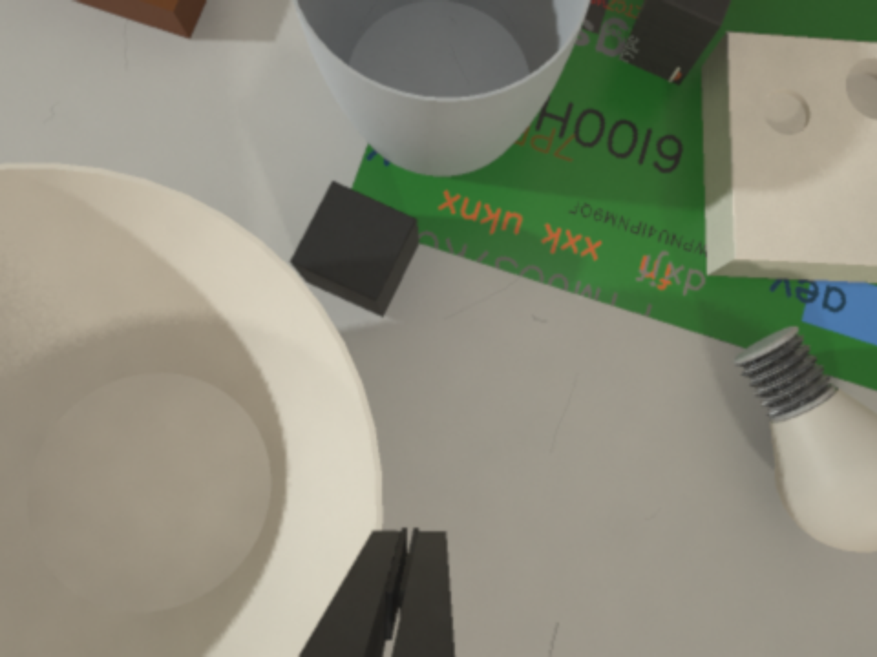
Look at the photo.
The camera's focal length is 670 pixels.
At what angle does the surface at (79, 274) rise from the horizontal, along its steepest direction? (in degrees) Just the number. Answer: 61
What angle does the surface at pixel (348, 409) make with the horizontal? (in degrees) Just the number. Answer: 68
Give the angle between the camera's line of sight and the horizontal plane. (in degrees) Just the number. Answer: 81
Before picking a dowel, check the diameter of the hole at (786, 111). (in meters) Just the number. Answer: 0.019
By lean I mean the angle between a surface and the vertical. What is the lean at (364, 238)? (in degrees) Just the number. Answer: 90
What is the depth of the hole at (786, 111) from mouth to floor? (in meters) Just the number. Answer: 0.003
